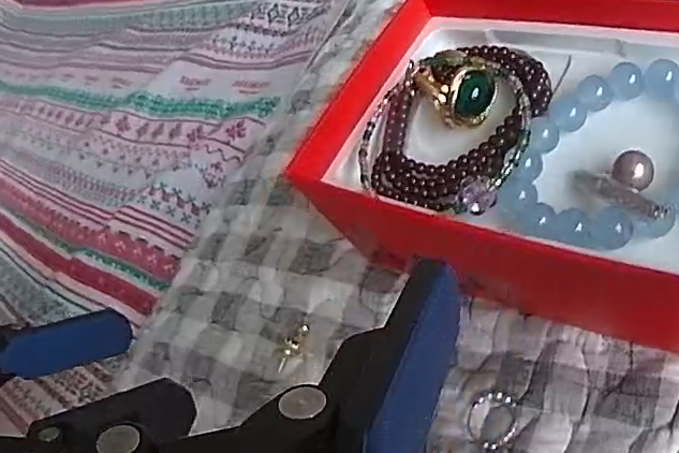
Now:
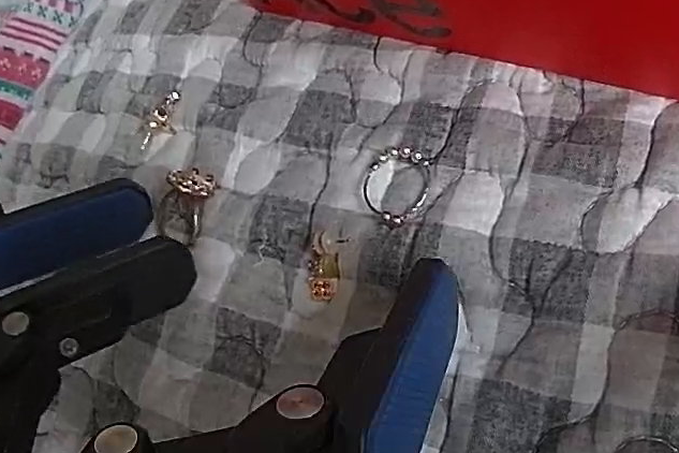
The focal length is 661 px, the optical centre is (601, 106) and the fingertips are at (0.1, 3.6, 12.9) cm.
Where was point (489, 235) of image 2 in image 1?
out of view
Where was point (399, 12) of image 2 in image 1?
[489, 284]
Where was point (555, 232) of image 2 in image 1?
out of view
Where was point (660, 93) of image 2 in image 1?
out of view
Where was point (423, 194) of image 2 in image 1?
[511, 427]
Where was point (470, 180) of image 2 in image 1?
[547, 419]
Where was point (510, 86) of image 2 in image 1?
[576, 346]
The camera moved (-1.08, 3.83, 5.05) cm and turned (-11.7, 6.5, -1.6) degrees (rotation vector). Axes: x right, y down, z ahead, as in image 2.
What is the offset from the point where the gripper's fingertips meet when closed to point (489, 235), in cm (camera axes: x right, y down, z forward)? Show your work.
Same point in image 1: out of view, so can't triangulate
Depth ≈ 13.7 cm
Right of the camera = (x - centre x) · depth / focal length = (489 - 601) · 13.7 / 661 = -2.3 cm
Down from the camera = (y - centre y) · depth / focal length = (235 - 106) · 13.7 / 661 = 2.7 cm
From the fingertips = (right, down, depth) - fingertips = (-2.3, 2.7, 13.7) - (0.1, 3.6, 12.9) = (-2.4, -0.9, 0.8) cm
If I closed now, would that point be between the fingertips? maybe
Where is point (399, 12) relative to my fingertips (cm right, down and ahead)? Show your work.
Same point in image 1: (489, 284)
Lens distortion: too large to triangulate
Depth ≈ 15.6 cm
Right of the camera ≈ -5.0 cm
Down from the camera ≈ -2.3 cm
From the fingertips = (right, down, depth) - fingertips = (-5.0, -2.3, 15.6) - (0.1, 3.6, 12.9) = (-5.1, -5.9, 2.7) cm
If I closed now, would that point be between the fingertips? no
